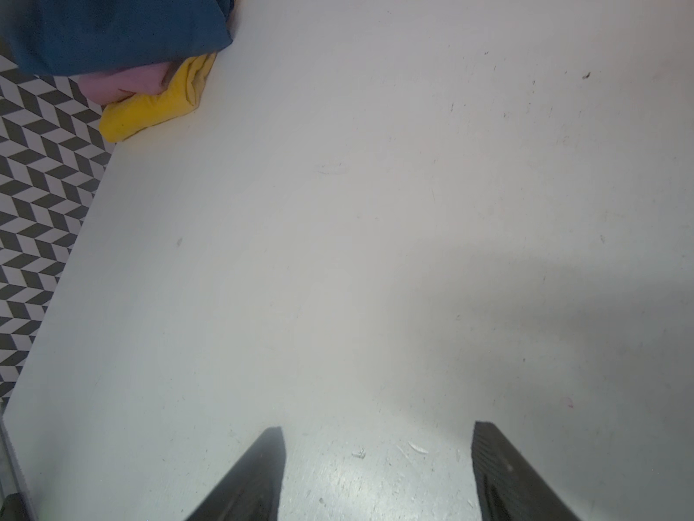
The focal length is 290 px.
Q1. Pick the nearer of point (383, 346) and the mauve-pink t-shirt @ (120, 85).
A1. Point (383, 346).

Q2. What is the depth separation between point (184, 493) and point (112, 380), the farther of the two?
A2. About 8.5 centimetres.

Q3. Distance of point (108, 366) from camera < 10 centimetres? Return a boolean.
A3. False

Q4. how much behind point (669, 300) is point (443, 94)
A4. About 8.2 centimetres.

Q5. I need the actual distance from point (669, 300) to the mauve-pink t-shirt @ (120, 85), not the on-screen one.
A5. About 56.2 centimetres.

Q6. So how far away from us is point (202, 200) in this picture?
A6. About 31.0 centimetres.

